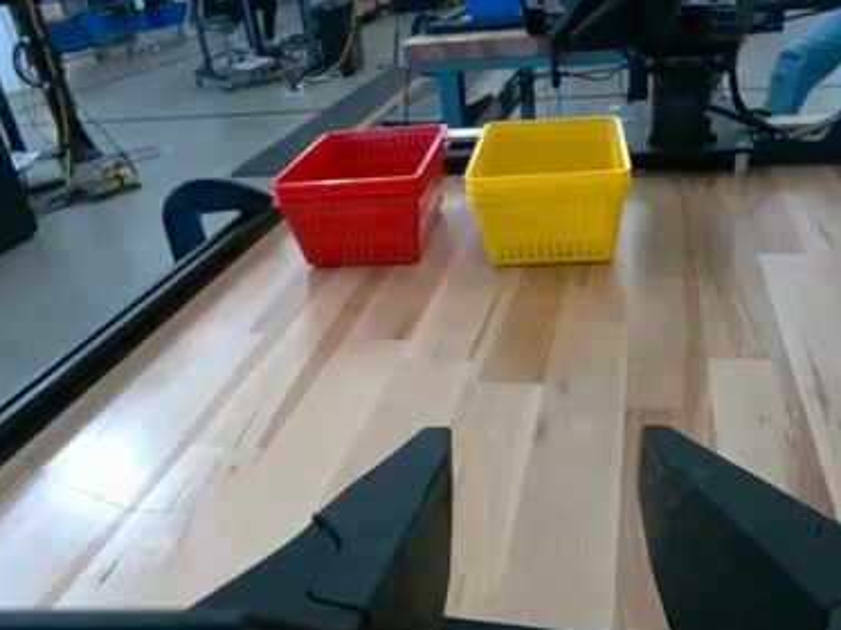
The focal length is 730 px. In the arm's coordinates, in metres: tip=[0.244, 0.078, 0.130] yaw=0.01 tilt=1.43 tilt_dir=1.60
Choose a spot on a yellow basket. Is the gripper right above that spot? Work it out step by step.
Yellow basket: pixel (520, 185)
Going straight down, the gripper lands: below the image
Error right in the image: about 0.002 m
Error up in the image: about 0.404 m
Image right, in the arm's axes = (cos(yaw), sin(yaw)) = (cos(0.01), sin(0.01)) = (1.000, 0.010)
Image up, in the arm's axes = (-sin(yaw), cos(yaw)) = (-0.010, 1.000)
Move = error right * image right + error up * image up = 0.002 * (1.000, 0.010) + 0.404 * (-0.010, 1.000) = (-0.002, 0.404) m
Target = tip + move = (0.244, 0.078) + (-0.002, 0.404) = (0.242, 0.482) m
Distance to move = sqrt((-0.002)^2 + 0.404^2) = 0.404 m
Lined up (within 0.02 m)? 0.404 >= 0.02, so no
